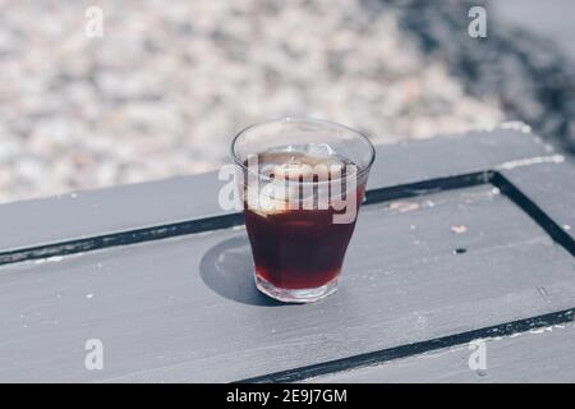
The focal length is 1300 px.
[request] How wide does the hand have to open to take the clear glass tumbler?
(A) 13.2 cm
(B) 7.1 cm
(C) 3.8 cm
(D) 2.1 cm
[reply] B
[request] How long is the glass base at its longest point?
(A) 4.7 cm
(B) 7.2 cm
[reply] A
[request] I'd like the distance from the camera to the glass base.
(A) 78.9 cm
(B) 167.8 cm
[reply] A
[request] what's the real distance the glass base at (295, 293) to the clear glass tumbler at (300, 202)
(A) 6.2 cm
(B) 11.4 cm
[reply] A
